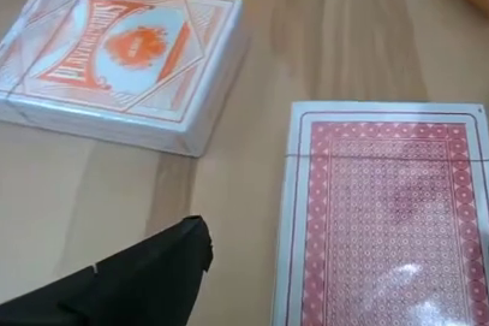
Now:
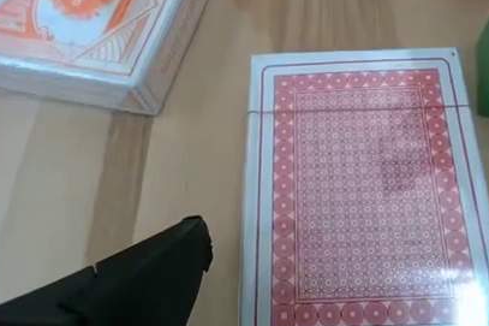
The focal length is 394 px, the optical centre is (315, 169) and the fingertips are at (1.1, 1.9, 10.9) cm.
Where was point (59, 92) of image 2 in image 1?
[114, 135]
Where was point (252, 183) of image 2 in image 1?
[287, 222]
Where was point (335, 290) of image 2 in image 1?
out of view
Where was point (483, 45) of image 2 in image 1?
out of view
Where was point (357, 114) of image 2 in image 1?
[387, 163]
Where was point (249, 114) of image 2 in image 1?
[287, 157]
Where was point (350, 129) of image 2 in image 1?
[380, 176]
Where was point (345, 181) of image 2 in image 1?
[373, 225]
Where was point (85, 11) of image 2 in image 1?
[139, 62]
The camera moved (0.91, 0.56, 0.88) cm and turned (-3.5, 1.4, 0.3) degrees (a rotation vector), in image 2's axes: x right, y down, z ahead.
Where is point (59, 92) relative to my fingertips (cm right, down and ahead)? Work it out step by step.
Match in image 1: (114, 135)
Lens distortion: small
With the camera's turn undone = (114, 135) rotated by (3.5, -1.4, -0.3) degrees = (100, 111)
Shift in x = 100 − 59 = 41 px
Pixels from centre = 100 − 315 = -215 px
Depth = (focal length × move right − pixels from centre × move ahead) ÷ shift = (394 × 0.91 − (-215) × 0.88) ÷ 41 = (358.54 − (-189.2)) ÷ 41 = 547.74 ÷ 41 = 13.4 cm
Right of the camera = (x − centre x) × depth ÷ focal length = (59 − 315) × 13.4 ÷ 394 = -8.7 cm
Down from the camera = (y − centre y) × depth ÷ focal length = (92 − 169) × 13.4 ÷ 394 = -2.6 cm
From the fingertips = (right, down, depth) − fingertips = (-8.7, -2.6, 13.4) − (1.1, 1.9, 10.9) = (-9.8, -4.5, 2.5) cm
Between the fingers? no
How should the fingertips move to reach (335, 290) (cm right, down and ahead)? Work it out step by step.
Match in image 1: out of view, so can't triangulate
Depth ≈ 10.2 cm
Right of the camera = (x − centre x) × depth ÷ focal length = (335 − 315) × 10.2 ÷ 394 = 0.5 cm
Down from the camera = (y − centre y) × depth ÷ focal length = (290 − 169) × 10.2 ÷ 394 = 3.1 cm
From the fingertips = (right, down, depth) − fingertips = (0.5, 3.1, 10.2) − (1.1, 1.9, 10.9) = (-0.6, 1.2, -0.7) cm
Between the fingers? yes
